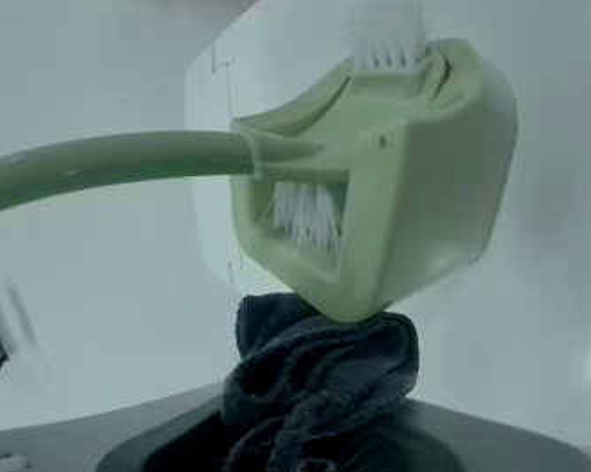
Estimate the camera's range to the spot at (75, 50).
Approximately 15.7 in.
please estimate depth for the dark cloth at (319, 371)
Approximately 3.2 in.
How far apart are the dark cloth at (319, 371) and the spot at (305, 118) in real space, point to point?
Approximately 4.5 in.
